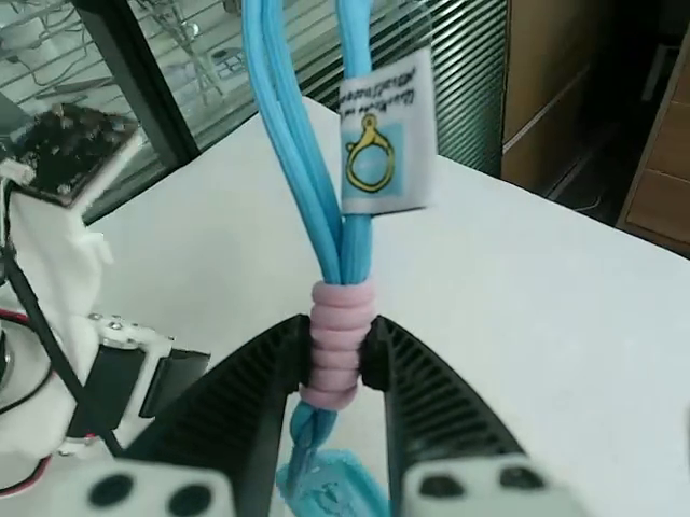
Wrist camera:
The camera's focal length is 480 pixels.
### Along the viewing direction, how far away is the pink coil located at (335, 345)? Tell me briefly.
Maybe 12.7 cm.

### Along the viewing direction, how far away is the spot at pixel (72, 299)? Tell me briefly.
Maybe 23.6 cm.

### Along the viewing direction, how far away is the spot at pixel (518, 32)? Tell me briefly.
Maybe 95.6 cm.

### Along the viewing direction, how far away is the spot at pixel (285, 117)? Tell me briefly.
Maybe 12.9 cm.

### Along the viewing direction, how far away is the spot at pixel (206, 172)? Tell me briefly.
Maybe 62.8 cm.

